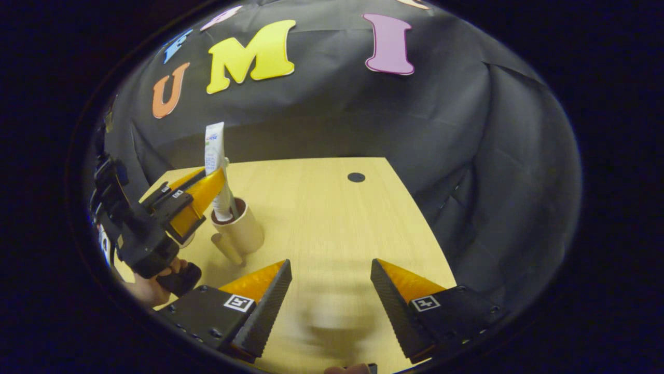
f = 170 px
Prompt: Which sits closer to the camera, pixel (373, 237) or pixel (331, 209), in this frame?
Response: Pixel (373, 237)

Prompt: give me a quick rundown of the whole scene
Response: A fisheye view over a light wood table, with two black and orange gripper fingers in the foreground and another gripper reaching in from the left. A tube stands in a beige mug near that second gripper. Behind the table is a dark cloth backdrop with big colorful letters on it.

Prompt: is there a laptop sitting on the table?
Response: No, no laptop there.

Prompt: What distance separates the pale wooden desktop at (332, 218) from the camera?
Response: 365mm

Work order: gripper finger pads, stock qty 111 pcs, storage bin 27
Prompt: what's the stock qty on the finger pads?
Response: The stock quantity is 111 pcs.

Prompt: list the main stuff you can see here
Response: Table, mug, tube, grippers, colorful letters, black cloth, a hand

